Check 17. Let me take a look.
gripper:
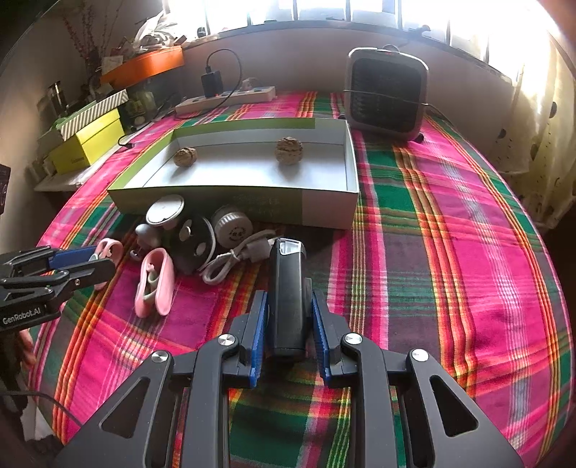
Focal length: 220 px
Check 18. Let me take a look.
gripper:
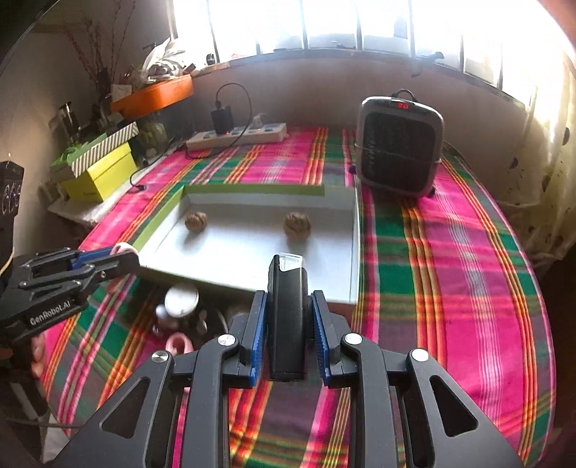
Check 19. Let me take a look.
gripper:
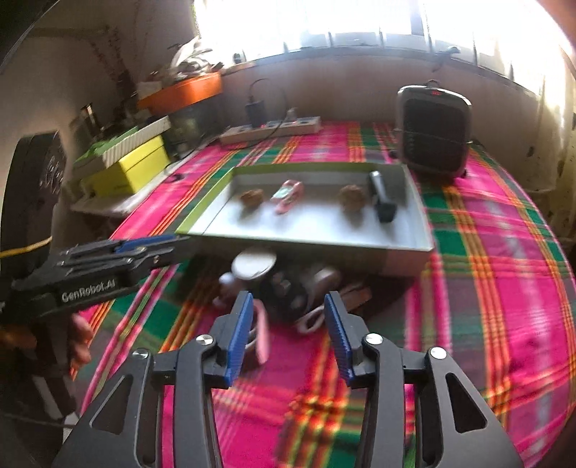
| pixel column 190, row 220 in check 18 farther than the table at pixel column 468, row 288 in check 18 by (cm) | 8.4 |
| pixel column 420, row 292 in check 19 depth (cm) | 15.9 |
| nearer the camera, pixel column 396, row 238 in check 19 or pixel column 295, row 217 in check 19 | pixel column 396, row 238 in check 19 |
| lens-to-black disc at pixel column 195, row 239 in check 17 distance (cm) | 14.3 |
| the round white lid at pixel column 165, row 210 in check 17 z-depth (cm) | 14.9 |
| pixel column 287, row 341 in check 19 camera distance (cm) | 15.3 |
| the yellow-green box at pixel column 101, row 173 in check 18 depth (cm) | 37.6 |
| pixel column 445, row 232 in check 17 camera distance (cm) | 15.7 |
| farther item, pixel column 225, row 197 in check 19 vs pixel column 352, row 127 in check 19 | pixel column 352, row 127 in check 19 |
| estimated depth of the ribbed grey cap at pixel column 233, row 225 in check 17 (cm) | 14.4 |
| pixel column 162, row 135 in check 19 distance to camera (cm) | 57.4 |
